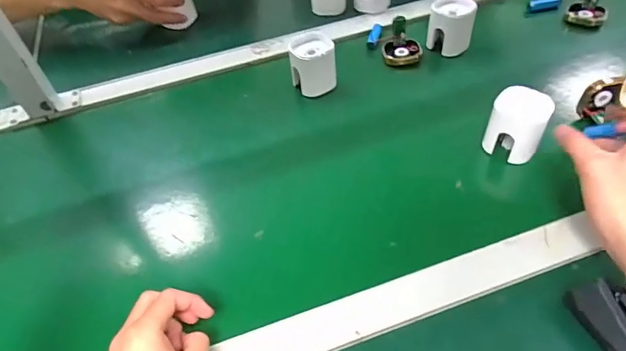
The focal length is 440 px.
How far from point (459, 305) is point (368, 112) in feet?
0.95

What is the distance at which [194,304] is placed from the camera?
373 mm

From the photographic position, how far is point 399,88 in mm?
620

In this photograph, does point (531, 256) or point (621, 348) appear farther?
point (531, 256)

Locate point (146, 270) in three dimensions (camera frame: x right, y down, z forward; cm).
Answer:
(-18.0, 10.2, 47.1)

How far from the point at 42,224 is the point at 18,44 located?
23.8 centimetres

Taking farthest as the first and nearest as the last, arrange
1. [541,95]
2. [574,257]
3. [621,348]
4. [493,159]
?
[493,159], [541,95], [574,257], [621,348]

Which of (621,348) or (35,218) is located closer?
(621,348)

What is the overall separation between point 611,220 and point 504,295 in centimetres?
10.5

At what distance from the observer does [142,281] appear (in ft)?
1.53

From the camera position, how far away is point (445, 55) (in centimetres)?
65.0

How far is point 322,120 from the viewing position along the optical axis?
575 mm

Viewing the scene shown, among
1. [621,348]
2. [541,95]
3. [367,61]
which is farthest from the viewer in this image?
[367,61]

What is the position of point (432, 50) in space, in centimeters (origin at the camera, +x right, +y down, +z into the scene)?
(17.9, -18.8, 65.4)

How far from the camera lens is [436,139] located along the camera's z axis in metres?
0.54

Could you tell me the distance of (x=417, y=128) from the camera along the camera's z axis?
21.97 inches

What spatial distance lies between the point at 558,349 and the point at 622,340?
46 mm

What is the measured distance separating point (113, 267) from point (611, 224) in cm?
47.4

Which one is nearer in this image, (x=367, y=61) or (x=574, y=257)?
(x=574, y=257)

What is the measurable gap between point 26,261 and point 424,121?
49.6cm

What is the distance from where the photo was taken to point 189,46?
0.70 meters

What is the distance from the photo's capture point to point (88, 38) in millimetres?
757

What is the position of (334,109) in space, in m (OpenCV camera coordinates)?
(0.029, -0.090, 0.589)
